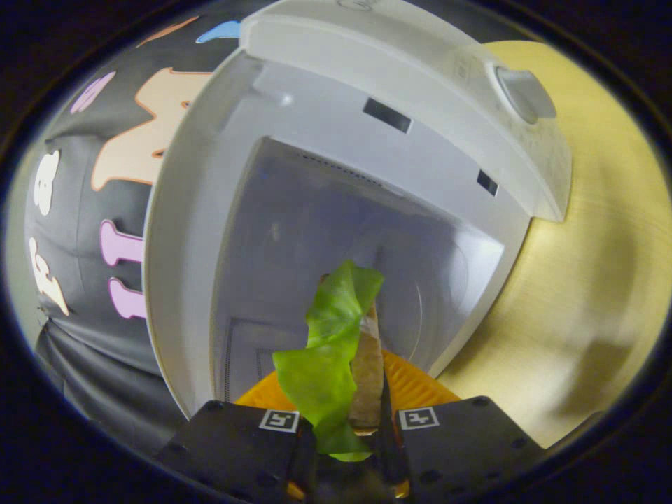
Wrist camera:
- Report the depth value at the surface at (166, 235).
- about 0.067 meters
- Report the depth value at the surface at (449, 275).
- about 0.184 meters
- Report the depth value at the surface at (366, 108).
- about 0.076 meters
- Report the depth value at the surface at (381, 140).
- about 0.085 meters
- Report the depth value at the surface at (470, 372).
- about 0.167 meters
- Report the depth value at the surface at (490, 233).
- about 0.137 meters
